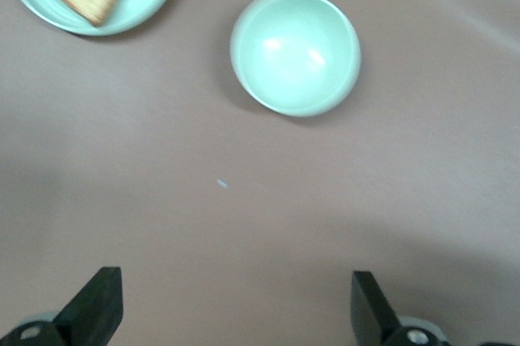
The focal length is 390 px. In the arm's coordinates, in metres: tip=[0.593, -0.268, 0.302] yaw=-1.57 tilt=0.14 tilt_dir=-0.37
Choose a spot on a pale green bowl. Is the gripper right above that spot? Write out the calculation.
Pale green bowl: at (295, 51)
Where the gripper would land: (240, 207)
Error right in the image ≈ 0.068 m
Error up in the image ≈ 0.186 m
Image right, in the arm's axes = (cos(yaw), sin(yaw)) = (cos(-1.57), sin(-1.57)) = (0.001, -1.000)
Image up, in the arm's axes = (-sin(yaw), cos(yaw)) = (1.000, 0.001)
Move = error right × image right + error up × image up = 0.068 × (0.001, -1.000) + 0.186 × (1.000, 0.001) = (0.186, -0.068) m
New position = tip + move = (0.593, -0.268) + (0.186, -0.068) = (0.779, -0.336) m
Distance to move = √(0.186² + (-0.068)²) = 0.198 m
Lined up (within 0.02 m)? 0.198 ≥ 0.02, so no
